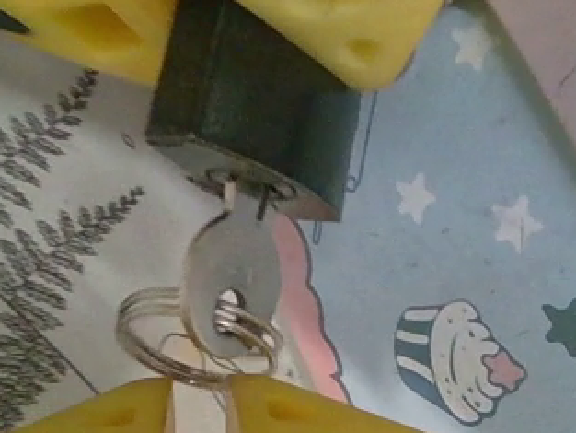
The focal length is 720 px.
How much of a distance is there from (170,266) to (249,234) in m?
0.025

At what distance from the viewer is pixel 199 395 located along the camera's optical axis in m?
0.120

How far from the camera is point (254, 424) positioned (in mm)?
79

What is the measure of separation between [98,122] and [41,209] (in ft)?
0.073

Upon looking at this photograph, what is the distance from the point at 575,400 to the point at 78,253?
0.075 meters

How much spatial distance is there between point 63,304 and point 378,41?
6.6 cm

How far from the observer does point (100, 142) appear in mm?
129

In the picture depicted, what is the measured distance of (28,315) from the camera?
0.108 meters

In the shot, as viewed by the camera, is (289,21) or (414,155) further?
(414,155)

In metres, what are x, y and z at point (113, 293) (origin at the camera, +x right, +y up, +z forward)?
(-0.029, -0.013, 0.118)

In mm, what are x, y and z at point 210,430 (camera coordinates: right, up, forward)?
(-13, -34, 119)

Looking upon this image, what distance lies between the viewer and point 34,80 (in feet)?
0.412

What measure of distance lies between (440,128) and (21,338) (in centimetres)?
7.0

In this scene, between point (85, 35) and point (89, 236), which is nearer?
point (85, 35)

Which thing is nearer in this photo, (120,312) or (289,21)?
(289,21)

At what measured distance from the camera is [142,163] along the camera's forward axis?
132 millimetres

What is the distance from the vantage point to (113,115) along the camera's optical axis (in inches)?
5.24

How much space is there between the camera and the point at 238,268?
4.20 inches

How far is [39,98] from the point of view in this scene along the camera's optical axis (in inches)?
4.92

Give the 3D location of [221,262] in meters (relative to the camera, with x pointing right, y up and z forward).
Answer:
(-0.010, -0.007, 0.106)

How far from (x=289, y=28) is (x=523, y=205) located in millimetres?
47
